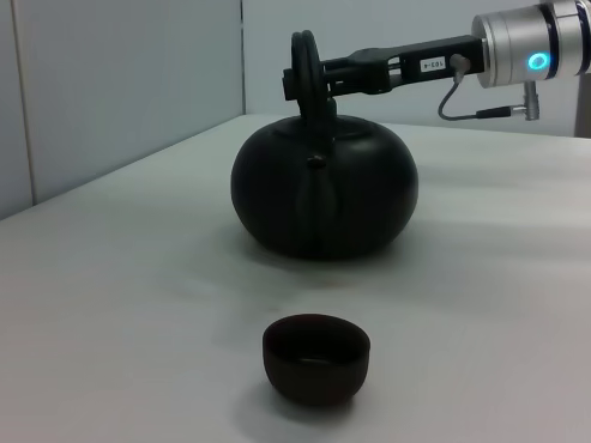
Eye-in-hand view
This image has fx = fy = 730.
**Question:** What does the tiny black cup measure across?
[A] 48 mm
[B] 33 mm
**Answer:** A

